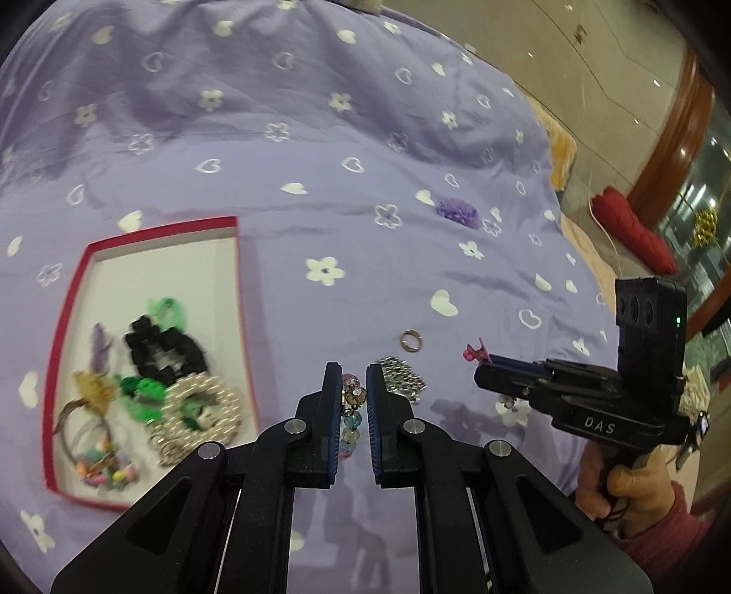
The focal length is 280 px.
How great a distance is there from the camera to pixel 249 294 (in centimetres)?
27.0

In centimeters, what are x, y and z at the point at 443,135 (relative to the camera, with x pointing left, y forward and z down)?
(-19.8, 51.6, -35.9)

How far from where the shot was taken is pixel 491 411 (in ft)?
0.784

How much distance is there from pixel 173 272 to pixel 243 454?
265mm

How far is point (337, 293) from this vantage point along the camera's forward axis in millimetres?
299

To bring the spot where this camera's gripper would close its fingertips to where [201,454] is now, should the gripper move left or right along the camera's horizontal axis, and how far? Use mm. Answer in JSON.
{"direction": "left", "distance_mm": 42}

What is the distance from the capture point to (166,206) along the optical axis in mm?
311

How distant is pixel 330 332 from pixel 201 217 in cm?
22.8

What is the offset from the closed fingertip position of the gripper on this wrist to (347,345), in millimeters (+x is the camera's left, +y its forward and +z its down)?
(5, 132, 7)

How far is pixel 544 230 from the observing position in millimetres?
646

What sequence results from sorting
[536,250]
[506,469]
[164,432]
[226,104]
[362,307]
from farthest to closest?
[536,250] > [226,104] > [362,307] > [164,432] > [506,469]

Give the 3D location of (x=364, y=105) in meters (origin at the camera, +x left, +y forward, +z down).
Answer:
(-0.024, 0.458, -0.382)

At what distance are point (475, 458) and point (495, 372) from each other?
0.125 m

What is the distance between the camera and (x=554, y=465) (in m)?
0.209

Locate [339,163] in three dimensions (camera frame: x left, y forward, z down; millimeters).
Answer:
(24, 451, -238)

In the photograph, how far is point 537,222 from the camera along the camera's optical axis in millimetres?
645

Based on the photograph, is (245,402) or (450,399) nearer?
(245,402)

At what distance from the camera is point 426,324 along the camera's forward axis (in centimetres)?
30.3

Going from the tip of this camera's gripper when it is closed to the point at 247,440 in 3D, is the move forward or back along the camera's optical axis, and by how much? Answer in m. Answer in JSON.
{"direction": "forward", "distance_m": 0.052}

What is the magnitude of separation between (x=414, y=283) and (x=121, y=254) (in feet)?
1.211

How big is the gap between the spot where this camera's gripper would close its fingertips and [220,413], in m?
0.115

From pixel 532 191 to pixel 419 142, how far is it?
0.390 metres

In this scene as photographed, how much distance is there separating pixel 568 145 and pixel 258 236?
1.286 meters

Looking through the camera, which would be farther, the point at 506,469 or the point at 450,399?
the point at 450,399

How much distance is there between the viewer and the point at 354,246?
347 millimetres

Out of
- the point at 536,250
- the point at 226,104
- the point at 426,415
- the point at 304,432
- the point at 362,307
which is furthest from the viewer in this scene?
the point at 536,250

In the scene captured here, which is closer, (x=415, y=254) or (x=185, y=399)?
(x=185, y=399)
